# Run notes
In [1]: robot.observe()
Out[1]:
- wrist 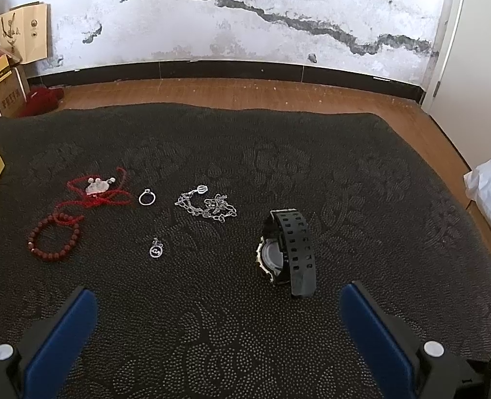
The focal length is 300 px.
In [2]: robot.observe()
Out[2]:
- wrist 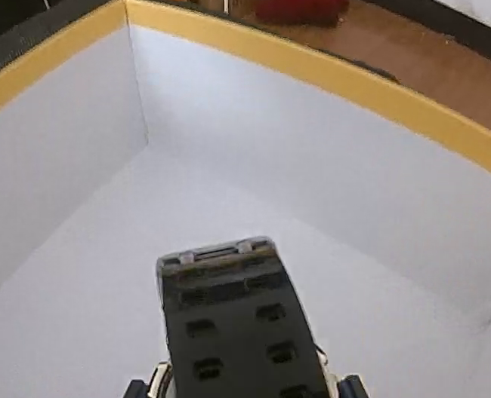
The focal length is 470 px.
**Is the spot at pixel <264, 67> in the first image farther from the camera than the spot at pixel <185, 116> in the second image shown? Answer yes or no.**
Yes

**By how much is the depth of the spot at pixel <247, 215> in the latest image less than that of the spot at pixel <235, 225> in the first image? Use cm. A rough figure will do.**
5 cm

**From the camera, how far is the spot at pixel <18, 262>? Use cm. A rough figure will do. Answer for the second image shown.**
23 cm

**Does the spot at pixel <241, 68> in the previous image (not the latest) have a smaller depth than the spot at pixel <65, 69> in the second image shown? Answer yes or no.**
No

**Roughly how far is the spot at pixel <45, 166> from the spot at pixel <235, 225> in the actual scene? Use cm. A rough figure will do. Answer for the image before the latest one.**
29 cm

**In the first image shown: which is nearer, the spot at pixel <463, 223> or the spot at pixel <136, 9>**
The spot at pixel <463, 223>

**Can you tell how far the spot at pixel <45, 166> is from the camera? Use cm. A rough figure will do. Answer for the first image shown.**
36 cm

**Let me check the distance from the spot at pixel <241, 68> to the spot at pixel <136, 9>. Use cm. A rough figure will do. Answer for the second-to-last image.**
66 cm

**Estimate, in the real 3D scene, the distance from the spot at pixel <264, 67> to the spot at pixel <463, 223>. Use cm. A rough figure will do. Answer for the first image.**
141 cm

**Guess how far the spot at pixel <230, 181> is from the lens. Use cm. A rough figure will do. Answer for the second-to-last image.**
36 cm

